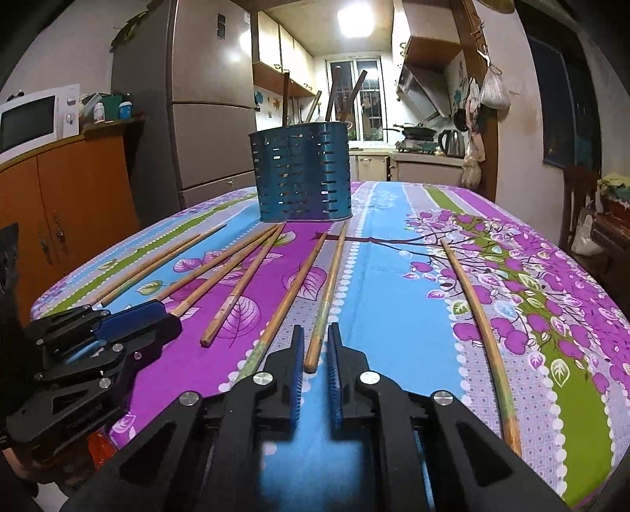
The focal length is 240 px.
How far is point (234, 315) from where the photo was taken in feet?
0.524

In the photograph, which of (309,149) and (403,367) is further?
(309,149)

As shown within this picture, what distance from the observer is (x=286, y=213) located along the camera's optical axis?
1.146 ft

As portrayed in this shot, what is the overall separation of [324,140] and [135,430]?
34.3cm

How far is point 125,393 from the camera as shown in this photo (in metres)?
0.092

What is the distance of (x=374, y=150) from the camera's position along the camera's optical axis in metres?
2.715

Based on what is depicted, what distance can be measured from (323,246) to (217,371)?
0.171m

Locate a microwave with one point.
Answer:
[29, 117]

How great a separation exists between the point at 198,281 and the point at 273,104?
3.035 meters

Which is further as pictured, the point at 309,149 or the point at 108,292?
the point at 309,149

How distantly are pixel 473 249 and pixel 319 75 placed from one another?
142.12 inches

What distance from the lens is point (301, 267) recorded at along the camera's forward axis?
0.713 feet

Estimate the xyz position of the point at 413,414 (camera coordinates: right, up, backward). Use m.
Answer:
(0.034, -0.049, -0.066)

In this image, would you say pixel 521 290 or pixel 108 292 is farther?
pixel 108 292

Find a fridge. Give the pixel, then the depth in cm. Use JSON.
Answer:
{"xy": [204, 114], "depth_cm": 76.9}

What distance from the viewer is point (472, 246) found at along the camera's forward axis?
0.745ft

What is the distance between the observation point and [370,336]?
13.2 cm

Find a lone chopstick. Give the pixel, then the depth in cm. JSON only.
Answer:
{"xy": [476, 311], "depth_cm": 13.0}

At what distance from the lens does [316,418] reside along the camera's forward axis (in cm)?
8.9

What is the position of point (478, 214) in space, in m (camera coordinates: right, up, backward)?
(0.285, 0.093, -0.341)
